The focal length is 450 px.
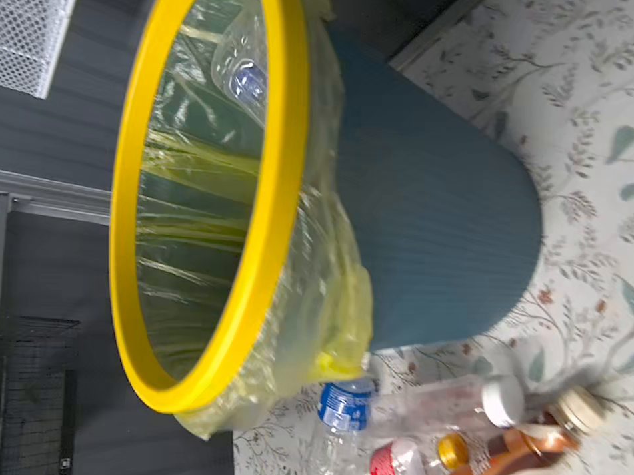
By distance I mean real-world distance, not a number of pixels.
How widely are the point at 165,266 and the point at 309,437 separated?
363mm

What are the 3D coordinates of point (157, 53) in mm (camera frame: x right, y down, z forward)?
(-120, -130, 375)

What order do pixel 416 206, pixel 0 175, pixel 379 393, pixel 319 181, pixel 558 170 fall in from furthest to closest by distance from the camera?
pixel 0 175 → pixel 379 393 → pixel 558 170 → pixel 416 206 → pixel 319 181

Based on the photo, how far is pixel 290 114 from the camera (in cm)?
19.1

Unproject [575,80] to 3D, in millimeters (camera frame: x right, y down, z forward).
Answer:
(229, -129, 387)

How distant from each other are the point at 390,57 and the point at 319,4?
0.411 meters

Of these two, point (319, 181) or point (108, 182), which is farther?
point (108, 182)

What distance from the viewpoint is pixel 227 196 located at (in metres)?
0.429

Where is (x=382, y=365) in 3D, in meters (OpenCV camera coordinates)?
(0.081, 0.148, 0.532)

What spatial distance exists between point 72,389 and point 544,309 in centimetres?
60.2

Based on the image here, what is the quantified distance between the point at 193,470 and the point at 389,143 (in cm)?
77.7

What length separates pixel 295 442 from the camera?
2.155ft

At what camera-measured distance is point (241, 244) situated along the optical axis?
430 millimetres

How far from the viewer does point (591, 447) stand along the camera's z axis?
32.9 centimetres

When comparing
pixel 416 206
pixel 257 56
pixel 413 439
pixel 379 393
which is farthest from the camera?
pixel 379 393

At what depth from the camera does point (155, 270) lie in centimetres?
38.9

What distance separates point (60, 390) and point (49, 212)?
330mm

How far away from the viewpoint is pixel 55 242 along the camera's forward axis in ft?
2.693

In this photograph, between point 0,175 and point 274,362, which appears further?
point 0,175

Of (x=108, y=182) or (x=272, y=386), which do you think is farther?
(x=108, y=182)

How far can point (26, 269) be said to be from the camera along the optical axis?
2.568ft

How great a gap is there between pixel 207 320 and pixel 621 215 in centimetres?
34.3

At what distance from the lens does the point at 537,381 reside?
0.374m
